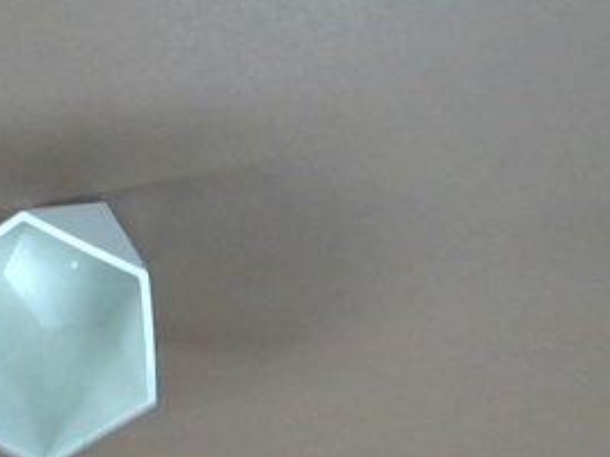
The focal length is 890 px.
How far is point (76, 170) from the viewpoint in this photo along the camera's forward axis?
37.3cm

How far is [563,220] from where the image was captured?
1.326 ft

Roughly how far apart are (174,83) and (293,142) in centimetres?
5.7

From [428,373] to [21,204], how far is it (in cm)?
19.7

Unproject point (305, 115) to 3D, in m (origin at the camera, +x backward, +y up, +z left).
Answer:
(-0.381, 0.048, 0.001)

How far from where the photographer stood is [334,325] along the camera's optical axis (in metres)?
0.402

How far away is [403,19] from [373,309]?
127mm

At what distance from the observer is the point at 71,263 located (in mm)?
373

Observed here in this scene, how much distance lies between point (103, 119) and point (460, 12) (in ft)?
0.513

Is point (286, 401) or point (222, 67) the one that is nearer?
point (222, 67)

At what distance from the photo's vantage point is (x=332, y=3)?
0.372m

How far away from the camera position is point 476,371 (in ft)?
1.358

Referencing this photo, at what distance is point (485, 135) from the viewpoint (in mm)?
392

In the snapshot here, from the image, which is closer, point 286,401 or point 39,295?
point 39,295

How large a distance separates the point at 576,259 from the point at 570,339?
0.037 meters

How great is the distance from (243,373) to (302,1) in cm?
16.5

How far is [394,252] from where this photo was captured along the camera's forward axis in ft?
1.308

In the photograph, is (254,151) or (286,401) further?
(286,401)

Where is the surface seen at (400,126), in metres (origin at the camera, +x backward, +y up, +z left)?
(-0.387, 0.044, -0.040)

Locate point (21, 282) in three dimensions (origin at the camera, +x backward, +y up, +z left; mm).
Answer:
(-372, -23, 123)

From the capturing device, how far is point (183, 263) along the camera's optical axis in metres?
0.388
